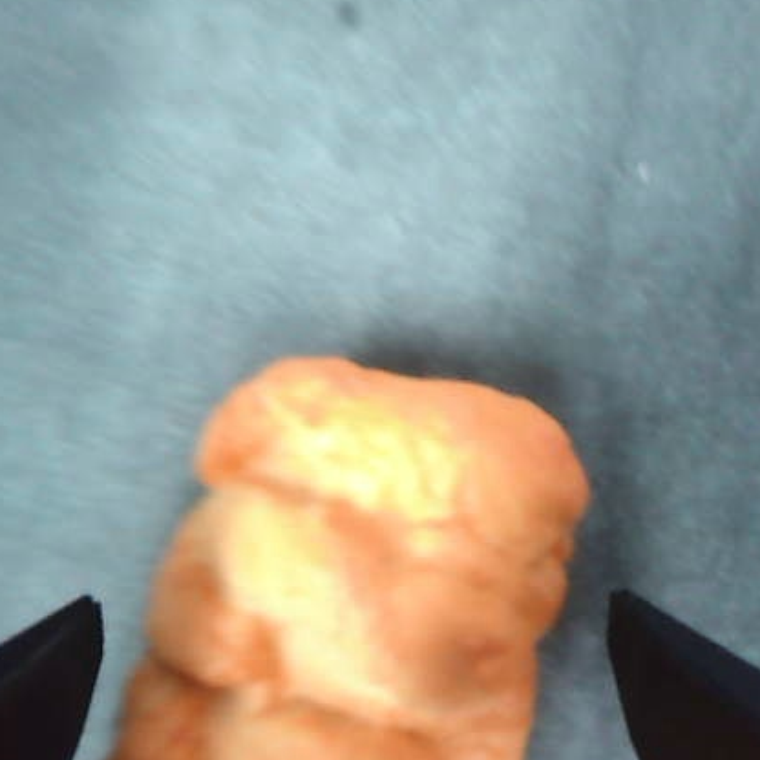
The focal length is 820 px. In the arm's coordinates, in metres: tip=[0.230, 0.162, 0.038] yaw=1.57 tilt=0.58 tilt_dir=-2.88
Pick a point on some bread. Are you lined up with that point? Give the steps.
Bread: at (358, 629)
Where the gripper would land: (360, 620)
Gap right in the picture ~ 0.003 m
Gap up in the picture ~ 0.000 m
Picture right, in the arm's axes = (cos(yaw), sin(yaw)) = (cos(1.57), sin(1.57)) = (0.001, 1.000)
Picture up, in the arm's axes = (-sin(yaw), cos(yaw)) = (-1.000, 0.001)
Move = gap right * picture right + gap up * picture up = 0.003 * (0.001, 1.000) + 0.000 * (-1.000, 0.001) = (0.000, 0.003) m
New position = tip + move = (0.230, 0.162) + (0.000, 0.003) = (0.230, 0.165) m
Distance to move = sqrt(0.000**2 + 0.003**2) = 0.003 m
Lined up (within 0.02 m)? 0.003 < 0.02, so yes
